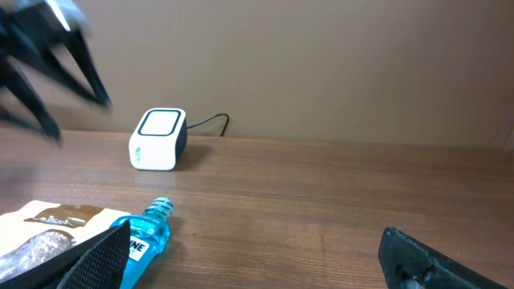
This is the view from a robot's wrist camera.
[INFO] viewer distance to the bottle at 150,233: 30.0 centimetres
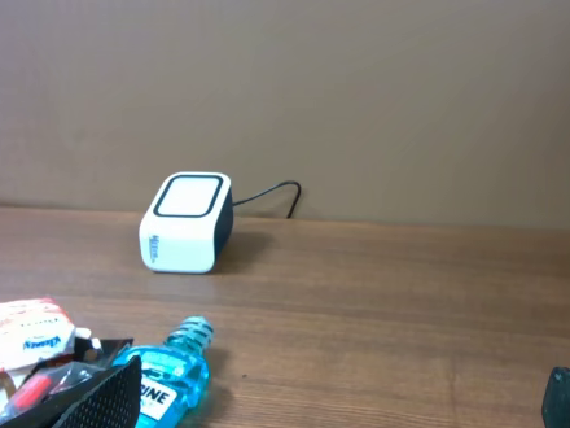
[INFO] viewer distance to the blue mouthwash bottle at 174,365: 30.7 centimetres
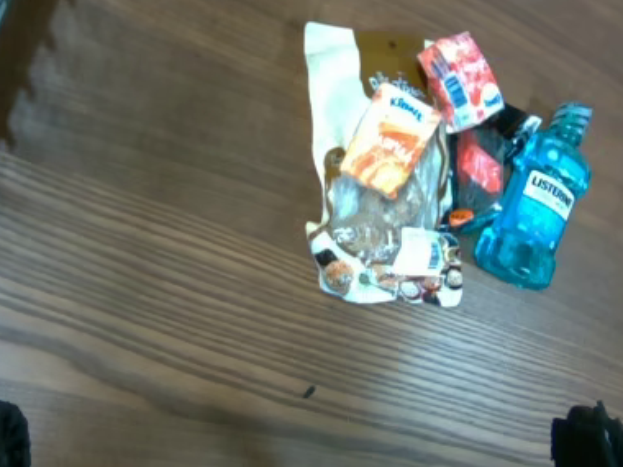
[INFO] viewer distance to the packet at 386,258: 43.1 centimetres
